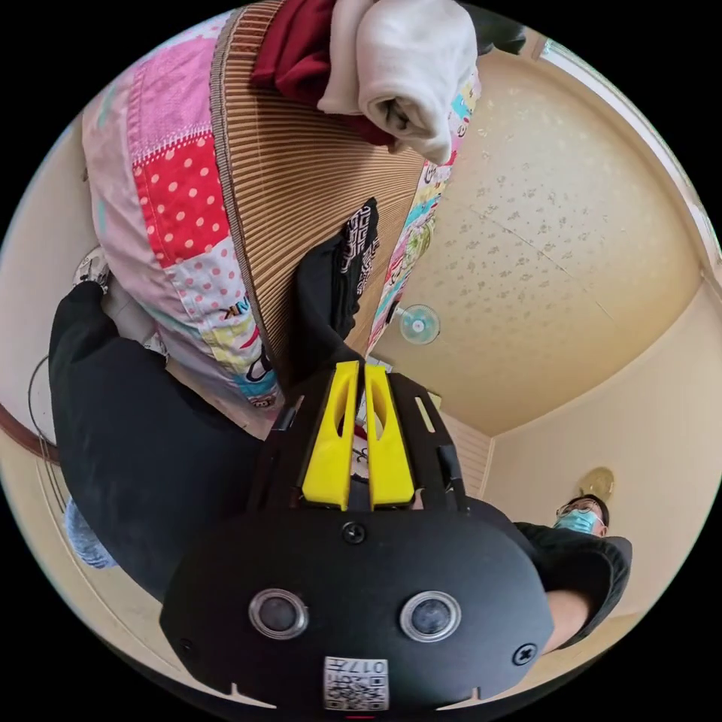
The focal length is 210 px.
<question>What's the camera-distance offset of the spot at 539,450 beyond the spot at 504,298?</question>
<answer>23.8 inches</answer>
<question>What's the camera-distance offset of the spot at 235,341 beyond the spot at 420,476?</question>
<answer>8.6 inches</answer>
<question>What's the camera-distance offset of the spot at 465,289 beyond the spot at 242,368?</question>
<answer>51.6 inches</answer>
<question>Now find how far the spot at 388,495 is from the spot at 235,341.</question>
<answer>12.4 inches</answer>
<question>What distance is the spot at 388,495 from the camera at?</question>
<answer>2.5 inches</answer>
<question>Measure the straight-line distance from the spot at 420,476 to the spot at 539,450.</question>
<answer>129.9 inches</answer>
